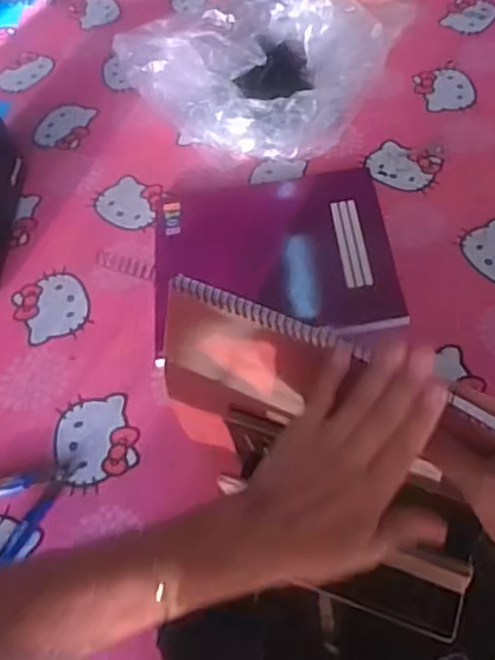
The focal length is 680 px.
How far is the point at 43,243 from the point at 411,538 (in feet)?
1.770

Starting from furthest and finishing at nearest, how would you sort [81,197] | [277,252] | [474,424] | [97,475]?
1. [81,197]
2. [277,252]
3. [97,475]
4. [474,424]

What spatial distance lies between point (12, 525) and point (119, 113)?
515 millimetres

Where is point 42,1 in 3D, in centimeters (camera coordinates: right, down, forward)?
(-32.8, -52.1, 104.3)

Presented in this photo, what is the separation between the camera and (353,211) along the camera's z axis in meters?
0.749

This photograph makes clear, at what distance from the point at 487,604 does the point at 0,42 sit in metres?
0.972

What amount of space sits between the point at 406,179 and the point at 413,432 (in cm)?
42.6

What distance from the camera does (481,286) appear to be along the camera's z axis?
2.286 feet

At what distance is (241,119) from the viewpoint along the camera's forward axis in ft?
2.583

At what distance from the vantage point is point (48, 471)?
2.210 ft

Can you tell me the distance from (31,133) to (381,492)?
678 millimetres

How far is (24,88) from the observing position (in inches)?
37.80

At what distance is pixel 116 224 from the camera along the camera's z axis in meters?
0.802

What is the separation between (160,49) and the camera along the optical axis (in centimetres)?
80.4

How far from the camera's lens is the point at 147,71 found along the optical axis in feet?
2.607

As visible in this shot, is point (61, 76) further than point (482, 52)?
Yes

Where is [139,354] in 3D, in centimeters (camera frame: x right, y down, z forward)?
(-10.5, 1.9, 71.5)

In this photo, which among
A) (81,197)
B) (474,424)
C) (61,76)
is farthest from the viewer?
(61,76)

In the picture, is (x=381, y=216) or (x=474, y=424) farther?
(x=381, y=216)

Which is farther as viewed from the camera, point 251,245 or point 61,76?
point 61,76

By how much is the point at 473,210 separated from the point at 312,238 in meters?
0.186

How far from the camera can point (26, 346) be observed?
0.742 metres

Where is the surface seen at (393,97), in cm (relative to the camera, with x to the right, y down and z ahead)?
(18.9, -29.9, 83.4)
